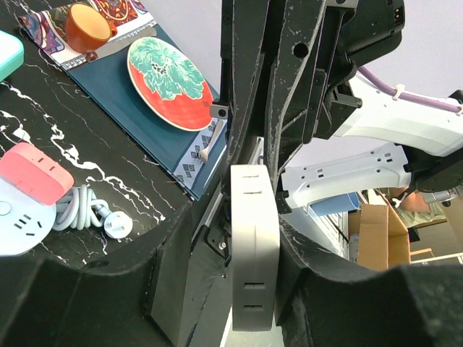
Straight-line distance from the fingertips of the gripper to the pink plug: at most 0.096 meters? Answer yes or no.

no

Must the white power strip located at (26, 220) go left or right to be in the horizontal centre of the picture?

right

